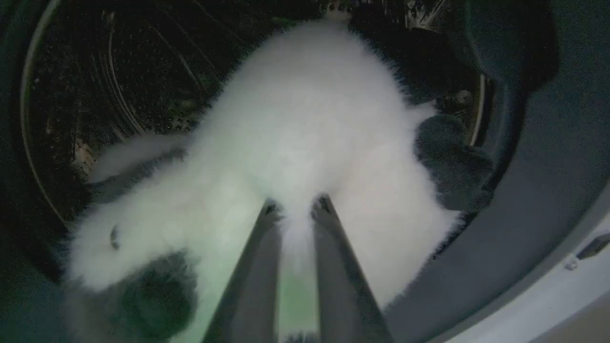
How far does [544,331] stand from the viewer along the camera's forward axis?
0.20 m

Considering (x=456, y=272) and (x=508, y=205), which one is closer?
(x=508, y=205)

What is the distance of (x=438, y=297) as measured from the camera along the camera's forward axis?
0.20 meters

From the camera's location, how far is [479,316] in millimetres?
177

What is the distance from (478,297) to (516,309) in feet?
0.15

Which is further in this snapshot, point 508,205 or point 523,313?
point 523,313

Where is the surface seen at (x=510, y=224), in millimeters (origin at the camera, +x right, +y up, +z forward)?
(148, -41, 159)

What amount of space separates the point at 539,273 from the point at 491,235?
35 millimetres

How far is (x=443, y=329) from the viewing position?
0.619ft

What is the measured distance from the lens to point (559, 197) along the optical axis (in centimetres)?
12.9

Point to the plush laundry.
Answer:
(305, 119)

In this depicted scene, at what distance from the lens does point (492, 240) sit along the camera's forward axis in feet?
0.56

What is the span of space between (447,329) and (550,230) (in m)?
0.11

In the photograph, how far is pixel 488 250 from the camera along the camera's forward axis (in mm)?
174

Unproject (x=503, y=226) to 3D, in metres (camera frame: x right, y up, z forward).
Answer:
(0.146, -0.044, 0.163)

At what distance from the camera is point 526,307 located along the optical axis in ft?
0.61

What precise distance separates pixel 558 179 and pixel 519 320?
6.42 inches
